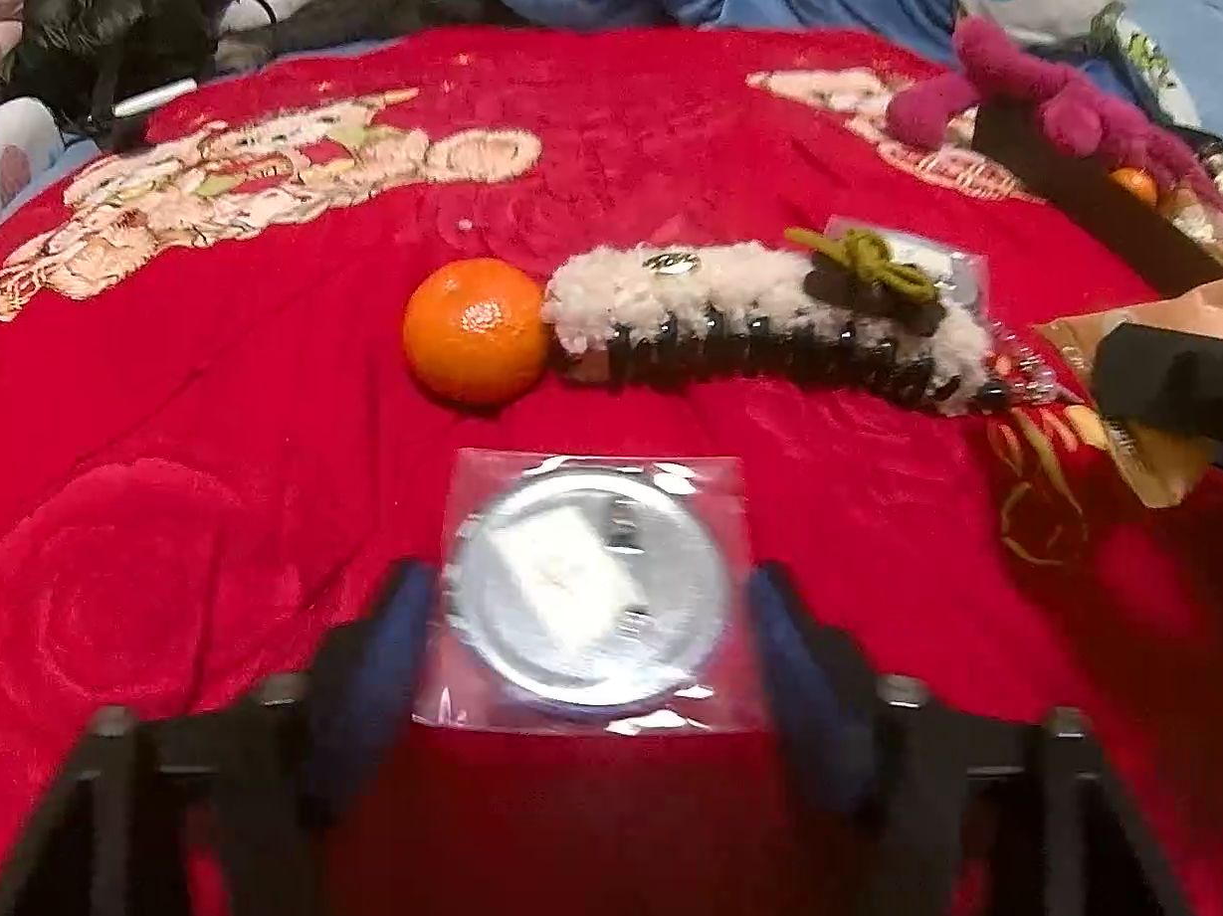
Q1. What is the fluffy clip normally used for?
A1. It is normally used for holding hair in place.

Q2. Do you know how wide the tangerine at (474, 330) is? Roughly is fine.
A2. About 0.04 meters across.

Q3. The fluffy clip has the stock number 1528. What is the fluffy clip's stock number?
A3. The fluffy clip's stock number is 1528.

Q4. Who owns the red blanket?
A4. Can't tell from the photo

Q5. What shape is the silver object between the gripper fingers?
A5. A flat round disc

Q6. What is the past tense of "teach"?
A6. It is "taught"

